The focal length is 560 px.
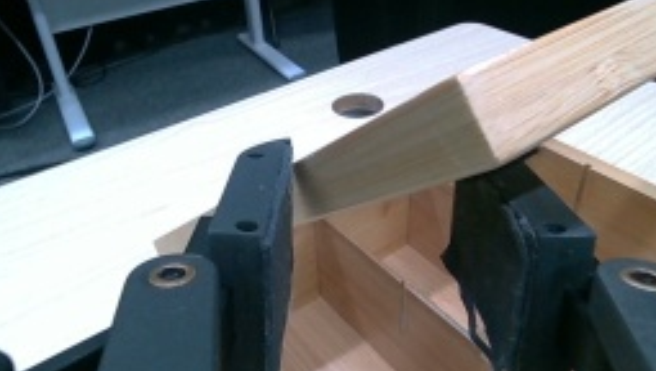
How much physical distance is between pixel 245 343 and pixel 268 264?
0.013 meters

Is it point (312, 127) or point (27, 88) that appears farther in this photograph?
point (27, 88)

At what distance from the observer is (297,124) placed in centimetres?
51.1

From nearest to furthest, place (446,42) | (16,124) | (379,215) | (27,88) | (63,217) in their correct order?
(379,215) → (63,217) → (446,42) → (16,124) → (27,88)

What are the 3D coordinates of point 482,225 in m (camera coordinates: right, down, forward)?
(0.025, 0.006, 0.090)

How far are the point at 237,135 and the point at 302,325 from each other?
0.230 meters

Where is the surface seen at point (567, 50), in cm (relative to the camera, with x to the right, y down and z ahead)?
(3.3, -1.8, 7.5)

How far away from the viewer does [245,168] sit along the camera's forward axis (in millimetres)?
95

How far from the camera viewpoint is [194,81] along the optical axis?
207.3 centimetres

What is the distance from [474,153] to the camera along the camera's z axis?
0.232 ft

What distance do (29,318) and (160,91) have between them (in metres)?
1.783

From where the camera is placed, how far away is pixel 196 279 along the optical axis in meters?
0.070

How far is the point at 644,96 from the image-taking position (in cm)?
51.7

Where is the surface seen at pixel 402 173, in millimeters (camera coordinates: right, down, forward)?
(11, -2, 85)

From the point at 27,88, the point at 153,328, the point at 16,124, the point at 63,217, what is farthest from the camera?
the point at 27,88

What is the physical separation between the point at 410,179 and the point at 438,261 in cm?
27.7

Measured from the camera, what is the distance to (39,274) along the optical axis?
0.372 m

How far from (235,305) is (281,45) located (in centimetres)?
231.6

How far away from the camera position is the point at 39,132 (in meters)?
1.818

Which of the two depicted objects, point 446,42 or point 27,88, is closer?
point 446,42

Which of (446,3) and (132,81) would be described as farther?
(132,81)

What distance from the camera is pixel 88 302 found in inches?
13.72

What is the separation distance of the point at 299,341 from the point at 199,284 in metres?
0.256
